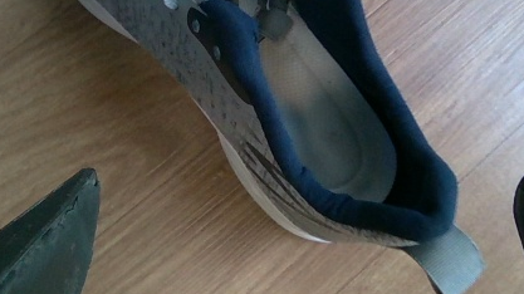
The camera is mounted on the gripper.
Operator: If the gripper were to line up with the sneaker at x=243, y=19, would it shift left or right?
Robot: I'd say left.
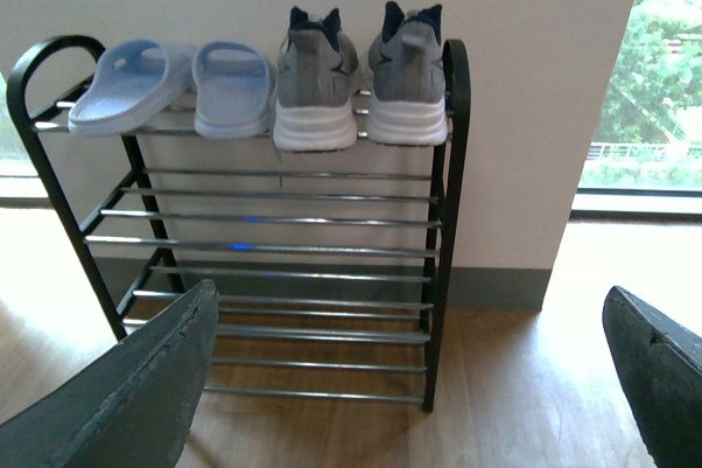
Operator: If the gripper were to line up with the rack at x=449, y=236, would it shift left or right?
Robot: I'd say right.
